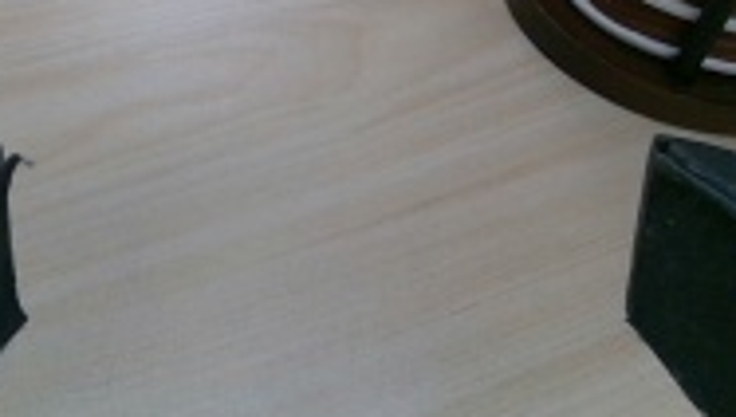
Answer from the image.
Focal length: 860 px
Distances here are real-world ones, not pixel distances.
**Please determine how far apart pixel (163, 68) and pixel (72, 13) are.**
33 millimetres

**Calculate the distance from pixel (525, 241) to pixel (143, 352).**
96 millimetres

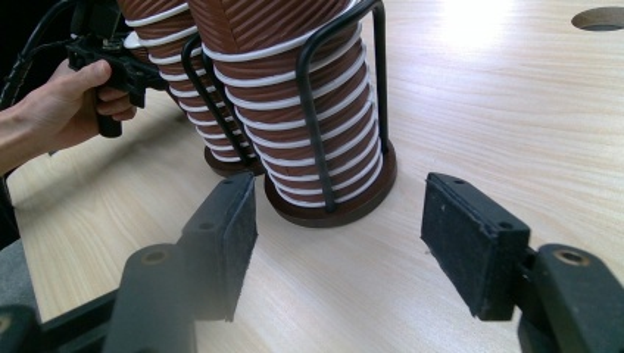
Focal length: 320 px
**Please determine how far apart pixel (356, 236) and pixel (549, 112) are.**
179 millimetres

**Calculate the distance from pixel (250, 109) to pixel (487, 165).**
170 millimetres

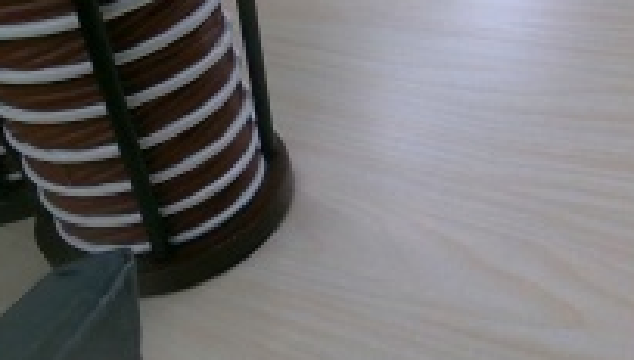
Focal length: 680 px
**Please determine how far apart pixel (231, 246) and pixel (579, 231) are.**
125 millimetres

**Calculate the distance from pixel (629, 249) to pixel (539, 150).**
64 millimetres

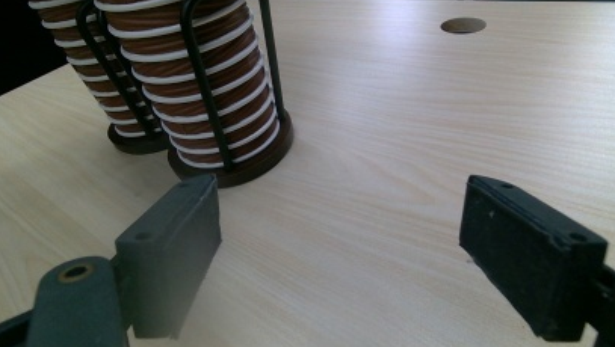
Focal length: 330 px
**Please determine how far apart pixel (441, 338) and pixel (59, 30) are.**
319 millimetres

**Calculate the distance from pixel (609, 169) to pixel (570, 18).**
243 millimetres

